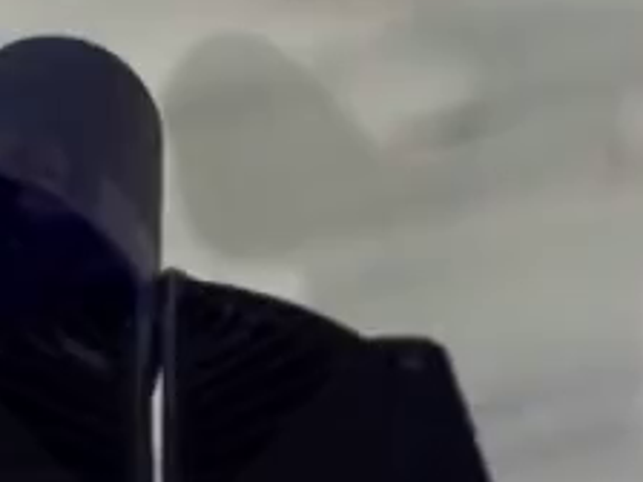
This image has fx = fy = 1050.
- what is distance between the spot at pixel 325,210 and the spot at pixel 236,167
(in centimetres) No need to be exact.
- 4cm.
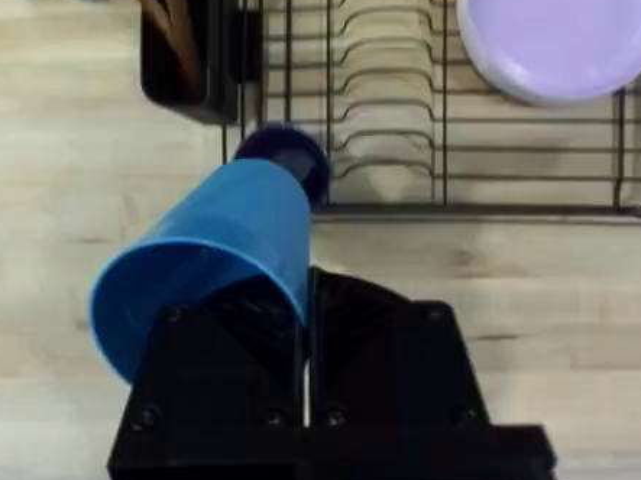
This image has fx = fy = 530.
- what is distance between the spot at pixel 10,349 and the lavender plate @ 567,32
(in centimetres) No need to be exact.
- 61cm.
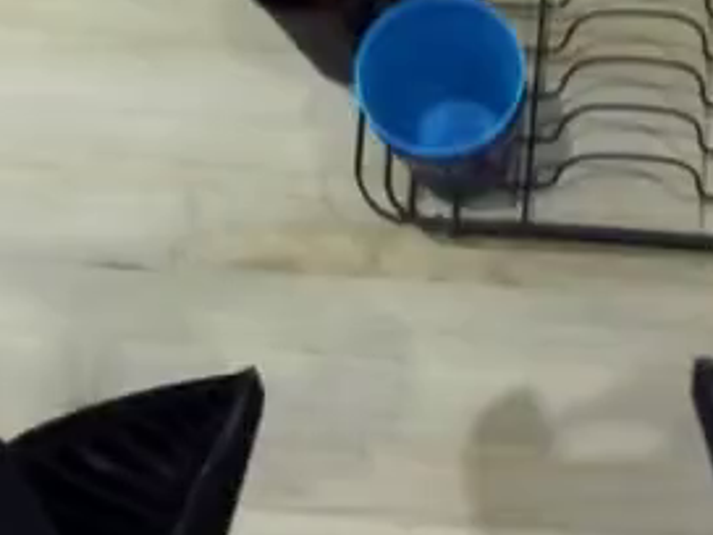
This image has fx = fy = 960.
- what is distance between the blue cup @ 444,87 and the spot at pixel 87,43
(in centimetres) No need to be exact.
- 24cm.
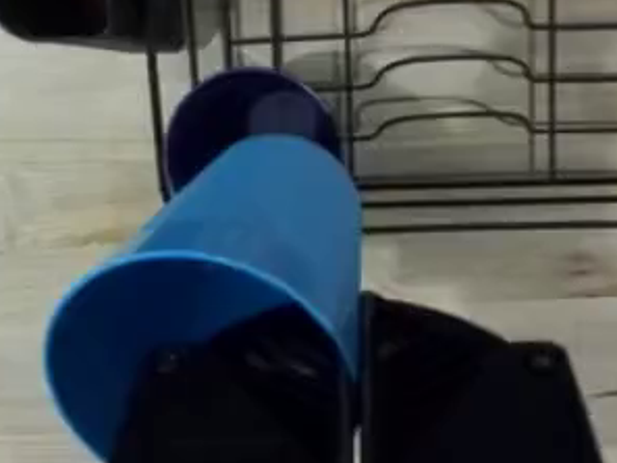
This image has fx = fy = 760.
- what is distance between the dark blue cup @ 250,117 and the rack @ 607,196
(in centimetres) No need to be exact.
- 21cm.
